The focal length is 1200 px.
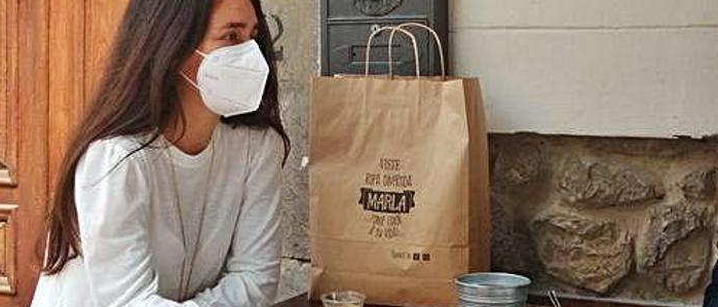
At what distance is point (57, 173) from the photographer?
285cm

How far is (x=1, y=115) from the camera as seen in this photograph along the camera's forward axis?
2900mm

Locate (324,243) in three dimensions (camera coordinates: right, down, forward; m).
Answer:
(-0.06, 0.17, 2.20)

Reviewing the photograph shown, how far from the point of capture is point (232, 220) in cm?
214

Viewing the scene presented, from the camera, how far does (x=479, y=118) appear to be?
2.13m

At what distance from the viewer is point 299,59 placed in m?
2.46

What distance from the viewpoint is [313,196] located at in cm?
220

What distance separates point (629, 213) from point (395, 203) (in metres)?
0.46

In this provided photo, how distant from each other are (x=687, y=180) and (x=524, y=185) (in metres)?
0.32

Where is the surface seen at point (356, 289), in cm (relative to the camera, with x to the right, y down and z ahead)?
(0, 24, 217)

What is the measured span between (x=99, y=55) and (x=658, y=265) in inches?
53.2

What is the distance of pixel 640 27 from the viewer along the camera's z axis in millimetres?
2162

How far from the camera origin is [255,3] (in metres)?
2.13

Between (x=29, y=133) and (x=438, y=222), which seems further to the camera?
(x=29, y=133)

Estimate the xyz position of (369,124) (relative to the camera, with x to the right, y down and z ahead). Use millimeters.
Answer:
(19, -52, 2154)

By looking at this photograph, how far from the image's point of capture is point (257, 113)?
2.20 meters

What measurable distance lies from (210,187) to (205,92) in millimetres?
178

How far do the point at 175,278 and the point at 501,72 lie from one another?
0.72m

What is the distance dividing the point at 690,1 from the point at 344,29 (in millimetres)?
675

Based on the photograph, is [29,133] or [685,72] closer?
[685,72]
